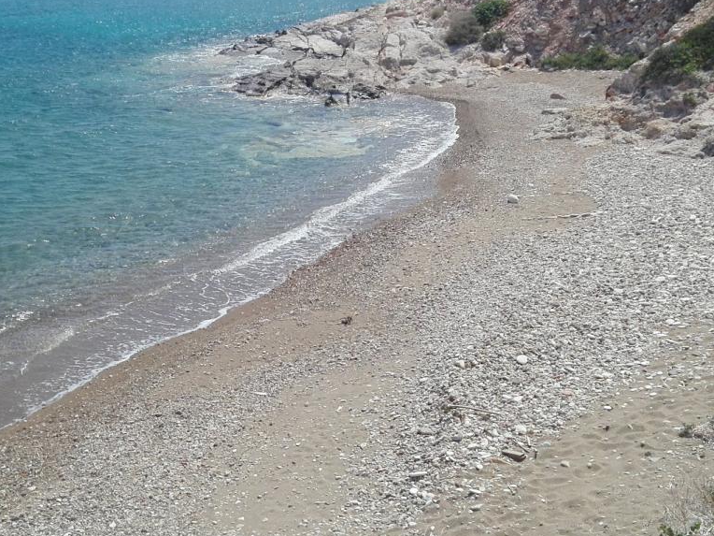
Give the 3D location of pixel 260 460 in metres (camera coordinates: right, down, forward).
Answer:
(-1.48, 2.95, 13.18)

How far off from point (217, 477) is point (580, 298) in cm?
791

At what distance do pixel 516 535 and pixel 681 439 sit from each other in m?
2.89

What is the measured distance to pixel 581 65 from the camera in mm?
42482

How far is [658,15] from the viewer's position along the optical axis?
4155cm

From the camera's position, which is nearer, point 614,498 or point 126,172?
point 614,498

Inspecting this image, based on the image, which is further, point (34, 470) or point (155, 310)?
point (155, 310)

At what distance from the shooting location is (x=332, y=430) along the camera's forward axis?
542 inches

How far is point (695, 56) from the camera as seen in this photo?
102 ft

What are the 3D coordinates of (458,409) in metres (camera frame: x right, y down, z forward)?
(1.53, 2.17, 13.54)

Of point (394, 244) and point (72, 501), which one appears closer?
point (72, 501)

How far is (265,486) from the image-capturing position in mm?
12458

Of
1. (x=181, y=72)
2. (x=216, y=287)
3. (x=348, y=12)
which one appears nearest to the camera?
(x=216, y=287)

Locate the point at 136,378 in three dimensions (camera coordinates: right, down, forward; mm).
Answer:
(-4355, 2185, 16842)

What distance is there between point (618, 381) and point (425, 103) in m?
29.5

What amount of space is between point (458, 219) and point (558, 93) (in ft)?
54.3

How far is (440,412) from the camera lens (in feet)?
44.5

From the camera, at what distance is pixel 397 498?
38.4ft

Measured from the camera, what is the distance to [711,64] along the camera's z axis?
3030 centimetres

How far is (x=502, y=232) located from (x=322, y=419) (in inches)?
387

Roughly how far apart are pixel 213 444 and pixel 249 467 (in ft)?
3.68

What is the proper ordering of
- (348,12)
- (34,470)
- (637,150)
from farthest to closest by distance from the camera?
(348,12), (637,150), (34,470)

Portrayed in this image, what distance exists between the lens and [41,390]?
16567 mm
